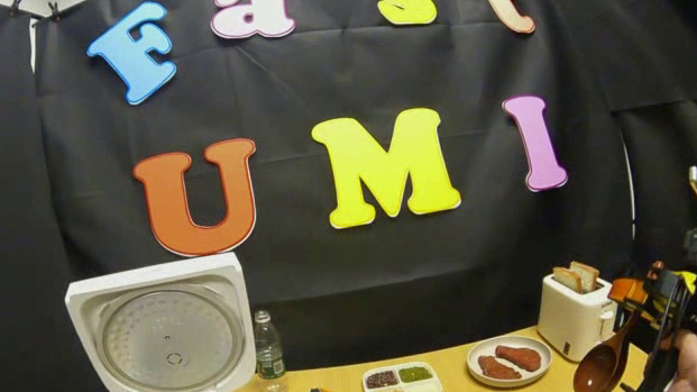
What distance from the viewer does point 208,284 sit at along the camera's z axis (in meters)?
0.383

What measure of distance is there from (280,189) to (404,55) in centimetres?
51.6

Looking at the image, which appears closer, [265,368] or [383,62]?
[265,368]

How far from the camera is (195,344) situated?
1.293 ft

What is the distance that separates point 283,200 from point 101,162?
48.9 cm

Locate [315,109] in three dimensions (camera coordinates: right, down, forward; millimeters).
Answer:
(-69, -239, 854)

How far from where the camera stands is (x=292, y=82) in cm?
85.8

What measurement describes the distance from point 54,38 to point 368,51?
91.7 cm

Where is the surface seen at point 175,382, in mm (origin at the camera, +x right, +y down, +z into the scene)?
(-222, 294, 388)

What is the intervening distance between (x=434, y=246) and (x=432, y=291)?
0.122 meters

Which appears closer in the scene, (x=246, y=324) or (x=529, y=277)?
(x=246, y=324)

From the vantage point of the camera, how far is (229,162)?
2.677 ft

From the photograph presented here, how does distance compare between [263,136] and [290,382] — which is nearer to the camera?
[290,382]

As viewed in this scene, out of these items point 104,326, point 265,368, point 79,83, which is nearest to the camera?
point 104,326

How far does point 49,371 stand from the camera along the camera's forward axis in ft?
1.718

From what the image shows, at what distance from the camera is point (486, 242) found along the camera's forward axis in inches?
33.98

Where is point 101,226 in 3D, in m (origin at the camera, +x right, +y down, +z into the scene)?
(-0.613, 0.075, 0.740)

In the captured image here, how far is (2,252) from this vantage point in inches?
19.78

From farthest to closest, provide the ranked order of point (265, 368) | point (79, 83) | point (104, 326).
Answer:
1. point (79, 83)
2. point (265, 368)
3. point (104, 326)

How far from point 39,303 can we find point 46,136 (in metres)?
0.520

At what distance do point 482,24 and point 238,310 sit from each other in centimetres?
104.0

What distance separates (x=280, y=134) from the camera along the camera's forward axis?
2.755ft

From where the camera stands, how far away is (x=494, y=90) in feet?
2.918
